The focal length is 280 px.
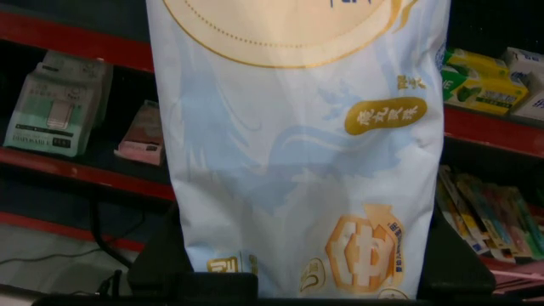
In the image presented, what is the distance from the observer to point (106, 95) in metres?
0.791

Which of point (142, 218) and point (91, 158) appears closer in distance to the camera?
point (91, 158)

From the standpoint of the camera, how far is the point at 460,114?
15.00 inches

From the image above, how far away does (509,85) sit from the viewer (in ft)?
1.193

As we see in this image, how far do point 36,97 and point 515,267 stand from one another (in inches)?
49.96

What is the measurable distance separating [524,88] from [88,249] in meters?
1.306

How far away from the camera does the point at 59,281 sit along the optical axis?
982 mm

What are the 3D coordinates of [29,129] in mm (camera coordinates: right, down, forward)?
(-613, -60, 697)

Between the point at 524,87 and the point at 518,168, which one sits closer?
the point at 524,87

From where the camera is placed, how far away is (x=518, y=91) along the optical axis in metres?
0.365

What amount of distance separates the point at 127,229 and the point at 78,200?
0.763ft

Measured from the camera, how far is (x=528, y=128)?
38.2 cm

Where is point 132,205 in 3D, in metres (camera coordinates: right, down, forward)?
(-0.527, 0.197, 1.047)

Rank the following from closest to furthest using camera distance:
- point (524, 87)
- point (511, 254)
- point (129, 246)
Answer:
point (524, 87), point (511, 254), point (129, 246)

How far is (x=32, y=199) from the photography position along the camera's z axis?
1031 millimetres

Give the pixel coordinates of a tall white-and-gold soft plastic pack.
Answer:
(297,153)

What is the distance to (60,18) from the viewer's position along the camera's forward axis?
1.256 feet

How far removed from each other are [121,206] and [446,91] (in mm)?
1079
